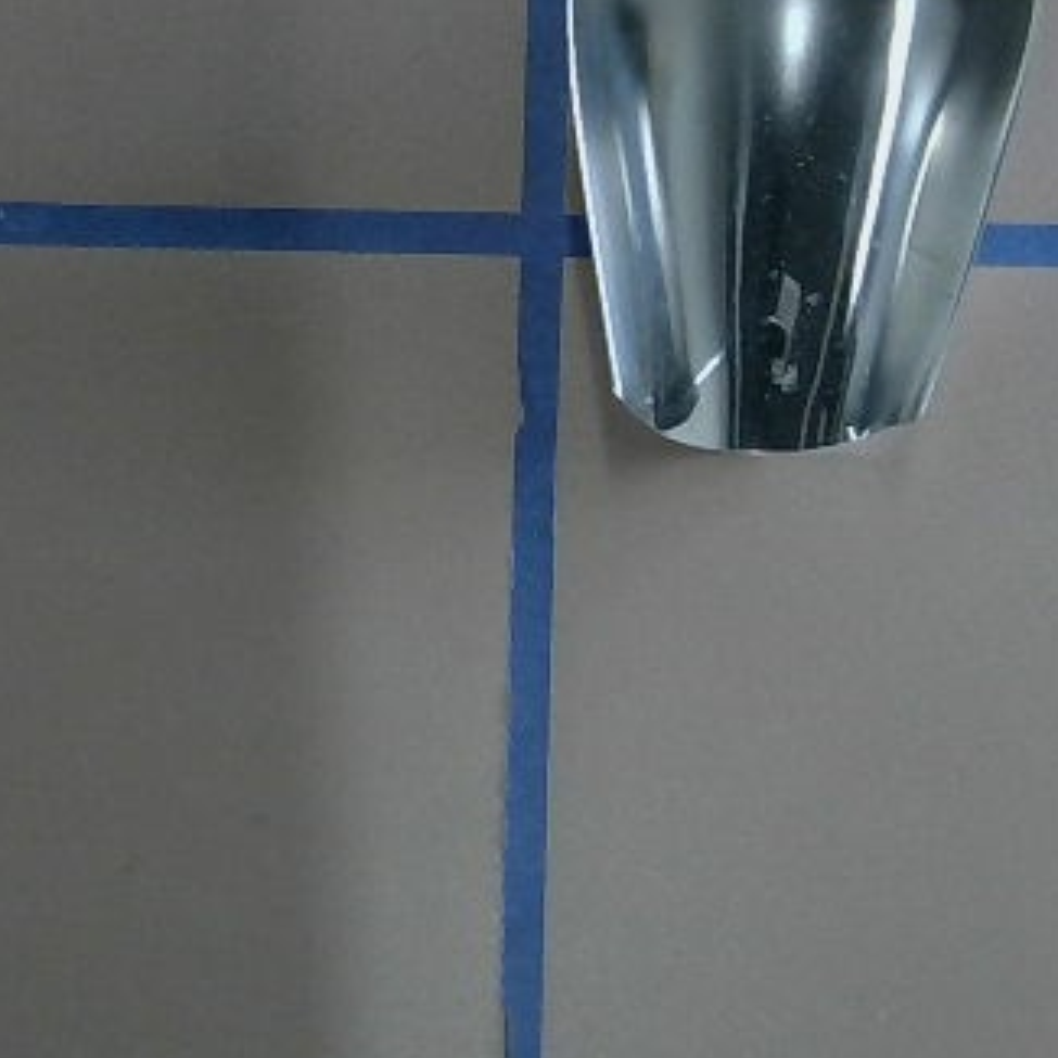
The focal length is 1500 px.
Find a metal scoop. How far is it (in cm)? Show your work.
Location: (805, 141)
Endpoints: (568, 26), (1030, 26)
Apparent size = 1030 - 568 = 462 px
True size ≈ 9.6 cm
Depth = focal length × true size / apparent size = 1500 × 9.6 / 462 = 31.2 cm
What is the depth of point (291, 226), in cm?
35.1
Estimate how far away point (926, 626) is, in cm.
35.1
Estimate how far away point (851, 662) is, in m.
0.351
